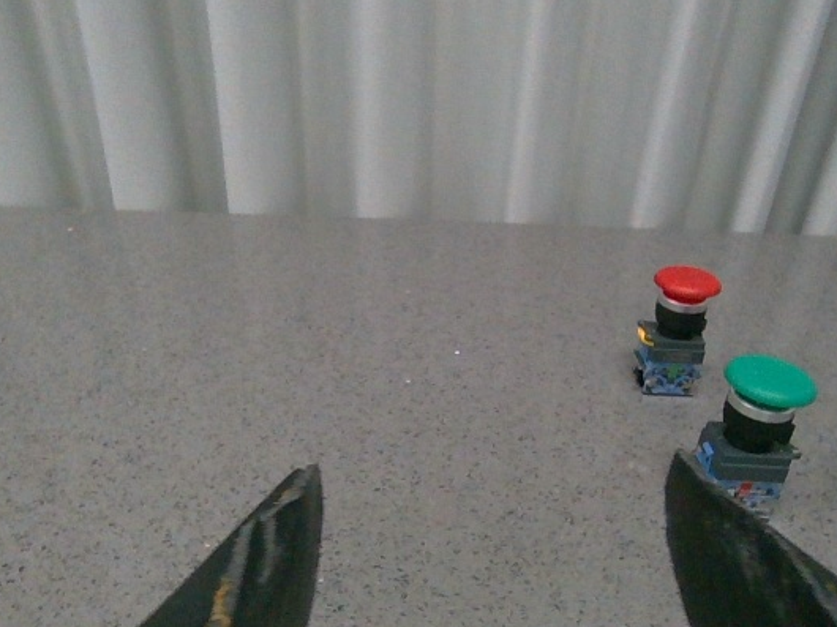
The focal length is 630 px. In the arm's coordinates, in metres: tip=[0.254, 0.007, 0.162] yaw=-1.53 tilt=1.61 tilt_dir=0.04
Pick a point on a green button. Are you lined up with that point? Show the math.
Green button: at (766, 381)
Spot straight below the gripper: below the image
Gap right in the image ≈ 0.143 m
Gap up in the image ≈ 0.153 m
Image right, in the arm's axes = (cos(yaw), sin(yaw)) = (cos(-1.53), sin(-1.53)) = (0.041, -0.999)
Image up, in the arm's axes = (-sin(yaw), cos(yaw)) = (0.999, 0.041)
Move = gap right · image right + gap up · image up = 0.143 · (0.041, -0.999) + 0.153 · (0.999, 0.041) = (0.159, -0.137) m
New position = tip + move = (0.254, 0.007) + (0.159, -0.137) = (0.413, -0.130) m
Length of the move = √(0.159² + (-0.137)²) = 0.210 m
Lined up (within 0.02 m)? 0.210 ≥ 0.02, so no
